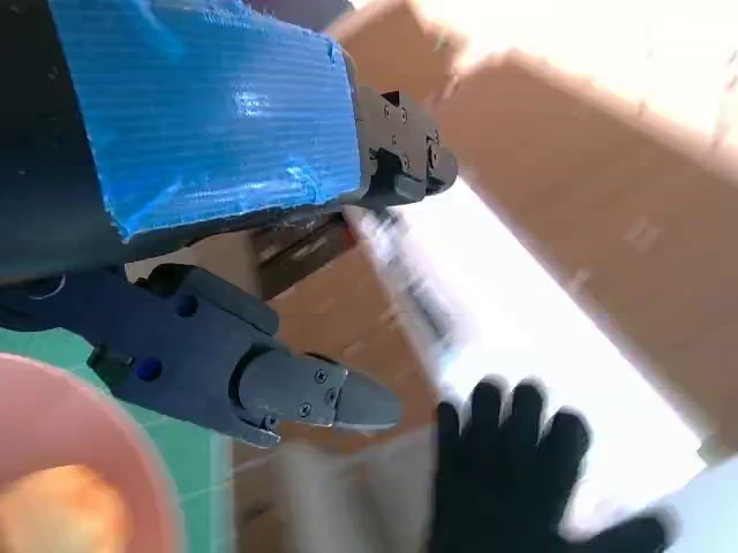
### Find which of the point at [686, 320] and the bowl near [128, 462] lies farther from the camera.
a: the point at [686, 320] b: the bowl near [128, 462]
a

### Checking: how far is the point at [490, 53] from my camera right now?
a: 6.55 metres b: 3.80 metres c: 2.20 metres
b

### How far apart, point to point, are the bowl near [128, 462] and the point at [665, 39]?
a: 3.36 metres b: 6.38 metres c: 12.13 metres
a

### Find the depth of the point at [693, 154].
a: 2.30 metres b: 6.14 metres c: 3.76 metres
a

### Estimate depth: the point at [383, 260].
a: 1.59 metres b: 2.91 metres
b

### Between the point at [674, 346] and the point at [527, 163], which is further from where the shot was taken?
a: the point at [674, 346] b: the point at [527, 163]
b

### Give me the range from the camera to the point at [665, 39].
a: 2.61 metres b: 1.86 metres
a

